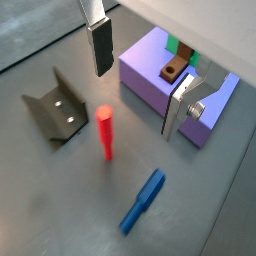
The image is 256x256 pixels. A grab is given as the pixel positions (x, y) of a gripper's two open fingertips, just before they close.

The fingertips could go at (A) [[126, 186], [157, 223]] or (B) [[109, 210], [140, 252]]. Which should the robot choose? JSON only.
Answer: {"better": "A", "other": "off_balance"}

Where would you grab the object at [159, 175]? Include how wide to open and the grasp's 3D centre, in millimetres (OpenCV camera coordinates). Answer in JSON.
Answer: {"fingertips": [[132, 189], [153, 214]], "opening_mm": 45, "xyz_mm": [30, 94, 263]}

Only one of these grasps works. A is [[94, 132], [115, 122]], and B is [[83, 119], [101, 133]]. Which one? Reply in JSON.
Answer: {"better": "A", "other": "finger_hits_object"}

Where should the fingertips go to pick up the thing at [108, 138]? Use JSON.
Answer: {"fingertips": [[92, 131], [118, 126]]}

